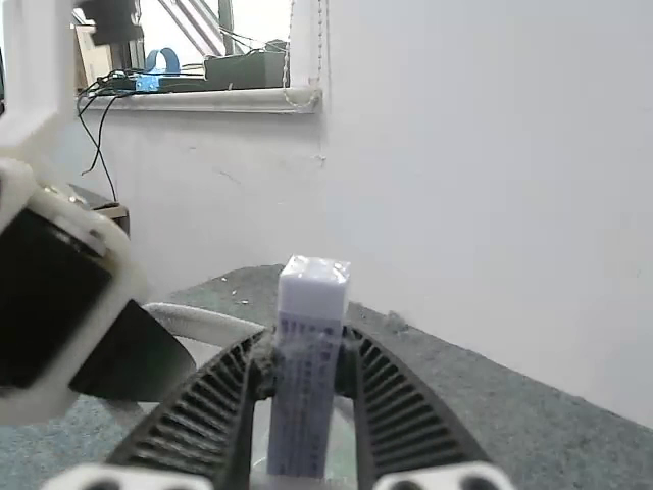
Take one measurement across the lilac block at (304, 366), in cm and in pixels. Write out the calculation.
Real size: about 1.5 cm
Edge pixels: (275, 363), (335, 370)
Apparent size = sqrt((335 - 275)^2 + (370 - 363)^2) = 60 px
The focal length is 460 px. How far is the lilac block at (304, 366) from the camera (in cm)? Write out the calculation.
Depth = focal length * real size / apparent size = 460 * 1.5 / 60 = 11.5 cm
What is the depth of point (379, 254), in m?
0.54
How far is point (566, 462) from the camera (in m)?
0.33
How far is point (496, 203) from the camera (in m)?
0.42
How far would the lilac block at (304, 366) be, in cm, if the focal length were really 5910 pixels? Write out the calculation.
Depth = focal length * real size / apparent size = 5910 * 1.5 / 60 = 147.8 cm
